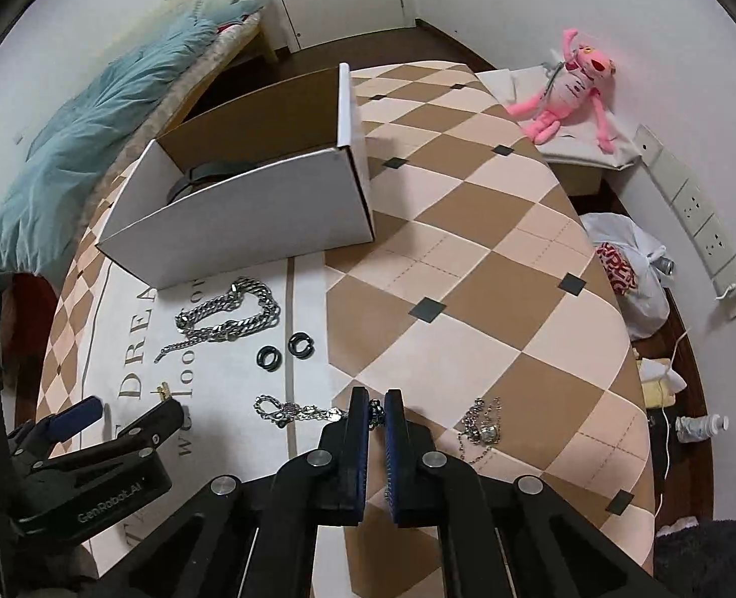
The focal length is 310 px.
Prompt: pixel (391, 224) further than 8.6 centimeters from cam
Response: yep

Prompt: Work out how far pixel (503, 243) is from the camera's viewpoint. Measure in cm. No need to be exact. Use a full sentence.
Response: Pixel (503, 243) lies at roughly 17 centimeters from the camera.

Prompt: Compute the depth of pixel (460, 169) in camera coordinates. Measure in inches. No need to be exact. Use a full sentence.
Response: From the viewpoint of this photo, pixel (460, 169) is 8 inches away.

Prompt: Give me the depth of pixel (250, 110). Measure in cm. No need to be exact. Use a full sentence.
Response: The z-distance from the camera to pixel (250, 110) is 20 centimeters.

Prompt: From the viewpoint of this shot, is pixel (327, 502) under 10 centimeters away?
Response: yep

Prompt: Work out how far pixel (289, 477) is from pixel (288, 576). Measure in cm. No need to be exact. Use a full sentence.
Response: The estimated distance from pixel (288, 576) to pixel (289, 477) is 3 centimeters.

